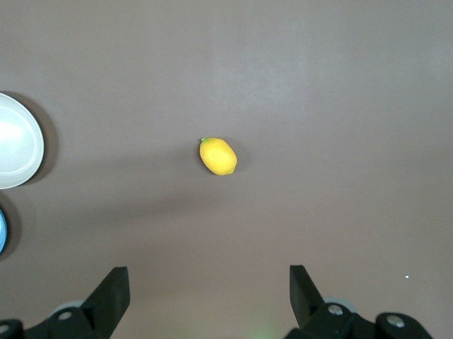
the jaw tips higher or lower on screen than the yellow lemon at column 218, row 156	lower
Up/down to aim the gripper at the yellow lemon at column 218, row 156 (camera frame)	up
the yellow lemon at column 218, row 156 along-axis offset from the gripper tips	39.8 cm
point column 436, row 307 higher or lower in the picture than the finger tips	lower
